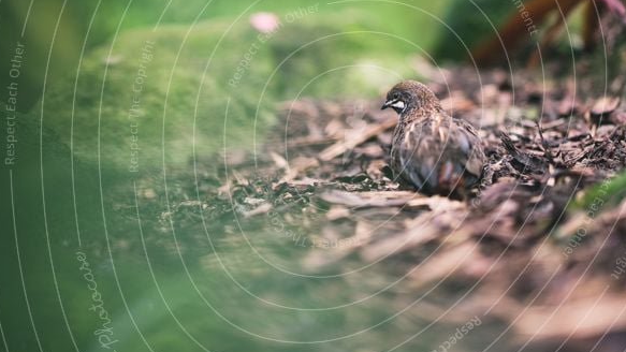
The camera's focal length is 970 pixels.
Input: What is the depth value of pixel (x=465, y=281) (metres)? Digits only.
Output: 0.881
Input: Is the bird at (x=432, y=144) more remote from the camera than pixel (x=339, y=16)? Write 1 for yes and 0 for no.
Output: 0
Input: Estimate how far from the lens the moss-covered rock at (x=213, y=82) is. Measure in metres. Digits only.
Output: 1.149
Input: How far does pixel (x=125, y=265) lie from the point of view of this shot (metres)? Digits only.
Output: 0.947
